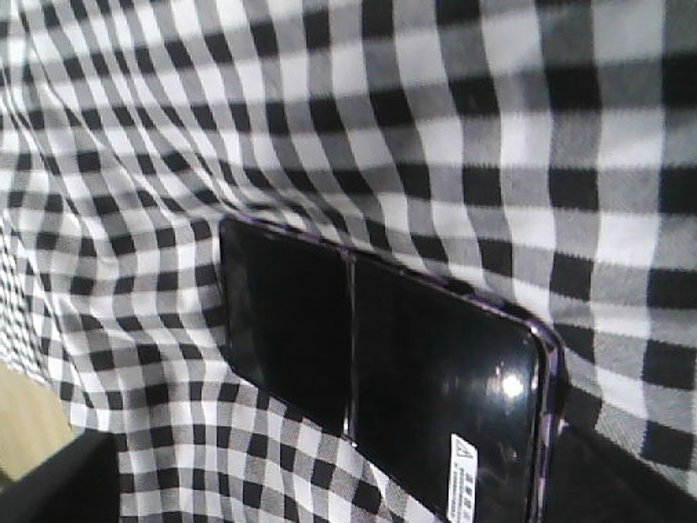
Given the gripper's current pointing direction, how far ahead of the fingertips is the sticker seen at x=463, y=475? Roughly 7.4 centimetres ahead of the tips.
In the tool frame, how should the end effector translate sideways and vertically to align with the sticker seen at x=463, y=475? It's 3.9 centimetres right and 4.9 centimetres down.
